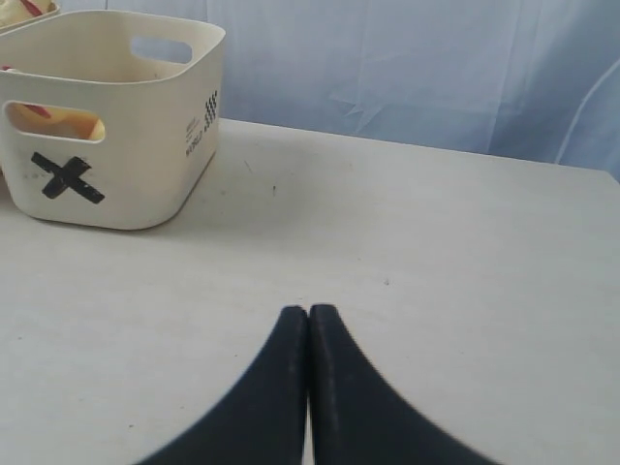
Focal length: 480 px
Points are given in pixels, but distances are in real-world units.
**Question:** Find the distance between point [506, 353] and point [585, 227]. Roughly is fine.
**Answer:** 25 cm

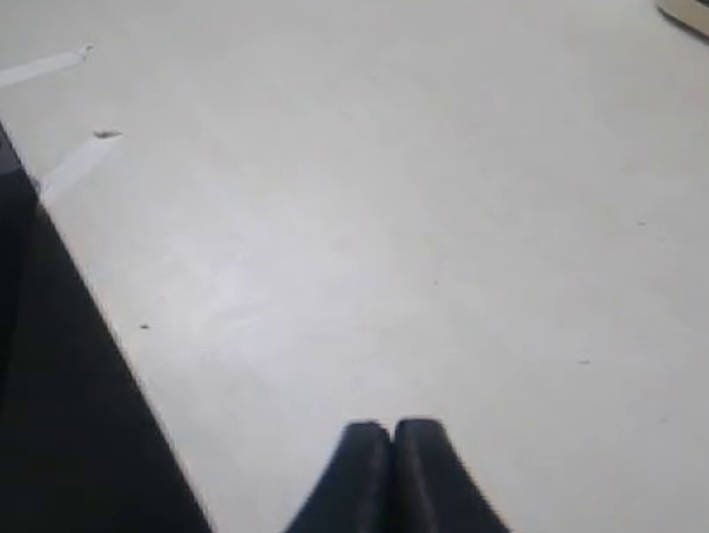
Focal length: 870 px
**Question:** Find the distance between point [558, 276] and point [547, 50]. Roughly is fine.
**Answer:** 21 cm

